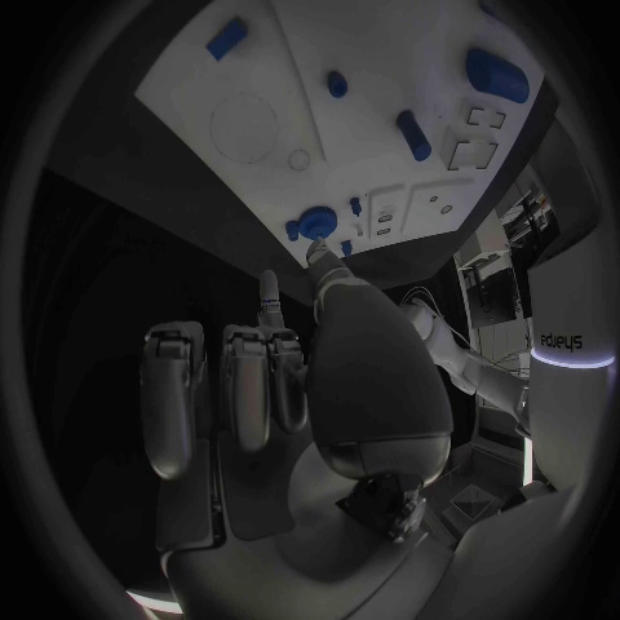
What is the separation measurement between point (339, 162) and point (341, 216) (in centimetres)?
9.9

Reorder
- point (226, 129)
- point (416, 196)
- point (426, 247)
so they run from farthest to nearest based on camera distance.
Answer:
point (426, 247)
point (416, 196)
point (226, 129)

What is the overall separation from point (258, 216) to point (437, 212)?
0.295 m

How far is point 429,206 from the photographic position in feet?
0.718

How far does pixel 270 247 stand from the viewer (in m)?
0.308

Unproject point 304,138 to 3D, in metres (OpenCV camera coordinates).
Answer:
(-0.002, -0.130, 0.135)

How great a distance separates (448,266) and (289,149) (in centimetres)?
164.3

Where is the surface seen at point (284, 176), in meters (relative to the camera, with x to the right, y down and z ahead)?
(-0.024, -0.121, 0.174)

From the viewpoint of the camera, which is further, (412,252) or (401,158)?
(412,252)

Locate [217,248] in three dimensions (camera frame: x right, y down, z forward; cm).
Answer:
(-15.7, -8.6, 27.8)

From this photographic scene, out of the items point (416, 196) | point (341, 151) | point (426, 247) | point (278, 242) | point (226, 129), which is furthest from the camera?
point (426, 247)

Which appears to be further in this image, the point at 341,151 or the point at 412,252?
the point at 412,252

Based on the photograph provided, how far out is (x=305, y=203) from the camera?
218 millimetres

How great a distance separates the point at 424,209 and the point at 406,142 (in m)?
0.142

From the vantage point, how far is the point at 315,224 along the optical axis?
0.238 m

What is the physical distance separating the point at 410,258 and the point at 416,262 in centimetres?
5.9

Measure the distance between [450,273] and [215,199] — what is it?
1.699 m

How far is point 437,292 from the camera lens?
3.896 feet

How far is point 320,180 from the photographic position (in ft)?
0.607

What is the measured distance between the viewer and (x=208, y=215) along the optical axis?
0.206 metres

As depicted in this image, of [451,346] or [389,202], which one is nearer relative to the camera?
[389,202]

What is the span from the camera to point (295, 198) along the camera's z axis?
0.680 feet

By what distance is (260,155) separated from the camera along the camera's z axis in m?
0.145
